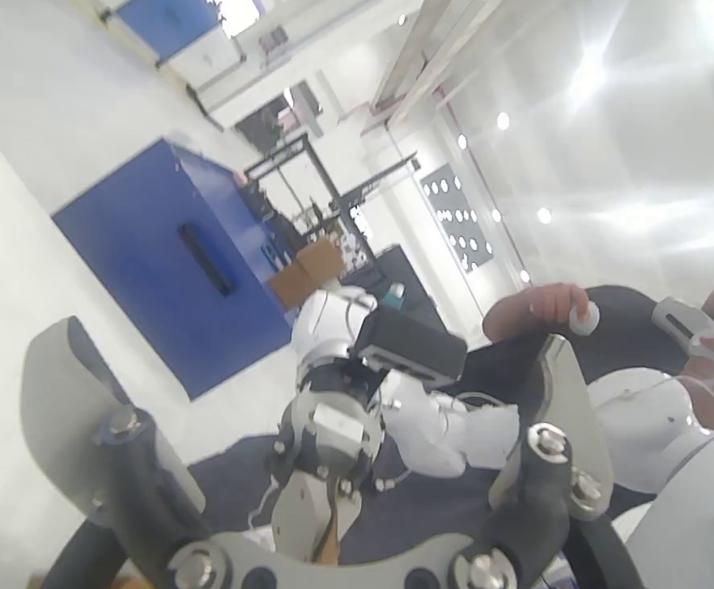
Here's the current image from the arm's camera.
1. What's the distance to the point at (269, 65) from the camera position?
Somewhere near 18.5ft.
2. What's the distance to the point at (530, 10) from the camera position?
Somewhere near 15.9ft.
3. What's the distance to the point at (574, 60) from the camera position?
Somewhere near 15.2ft.
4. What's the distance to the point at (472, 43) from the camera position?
Somewhere near 19.6ft.
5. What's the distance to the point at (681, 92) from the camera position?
Somewhere near 12.3ft.
